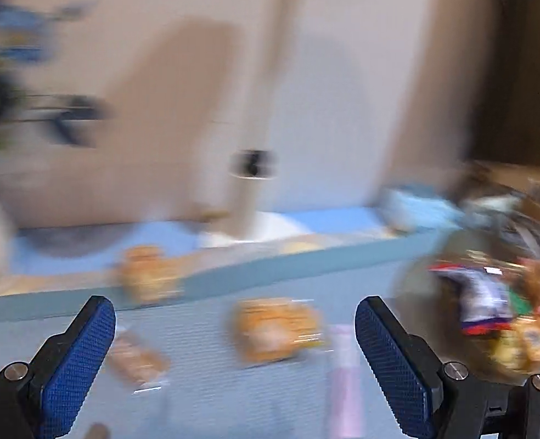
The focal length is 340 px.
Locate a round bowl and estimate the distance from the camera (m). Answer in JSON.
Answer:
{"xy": [420, 276], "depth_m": 0.480}

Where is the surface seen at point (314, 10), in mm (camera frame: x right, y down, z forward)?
(63, -262, 366)

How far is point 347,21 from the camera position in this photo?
1.271 feet

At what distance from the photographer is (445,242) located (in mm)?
441

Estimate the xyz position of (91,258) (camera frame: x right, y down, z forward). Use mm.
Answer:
(-237, 55, 406)

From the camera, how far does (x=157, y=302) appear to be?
0.361 meters

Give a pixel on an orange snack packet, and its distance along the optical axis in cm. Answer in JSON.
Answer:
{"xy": [274, 327], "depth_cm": 33.0}

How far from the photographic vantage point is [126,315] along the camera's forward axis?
338 millimetres

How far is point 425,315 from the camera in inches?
16.61

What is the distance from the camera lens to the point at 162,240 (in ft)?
1.515

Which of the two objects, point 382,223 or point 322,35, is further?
point 382,223

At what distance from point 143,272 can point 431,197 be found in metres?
0.502

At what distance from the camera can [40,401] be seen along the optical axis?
0.056 meters

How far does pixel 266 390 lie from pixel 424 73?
0.511 meters

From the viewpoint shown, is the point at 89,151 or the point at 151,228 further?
the point at 151,228

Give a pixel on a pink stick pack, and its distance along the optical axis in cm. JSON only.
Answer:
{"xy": [343, 386], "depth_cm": 32.7}

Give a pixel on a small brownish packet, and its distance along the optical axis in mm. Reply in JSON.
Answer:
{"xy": [138, 359], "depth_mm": 297}

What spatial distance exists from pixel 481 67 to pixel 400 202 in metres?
0.314

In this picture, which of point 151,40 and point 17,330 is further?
point 151,40

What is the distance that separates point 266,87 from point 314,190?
0.241 metres

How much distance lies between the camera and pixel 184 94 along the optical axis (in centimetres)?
38.5
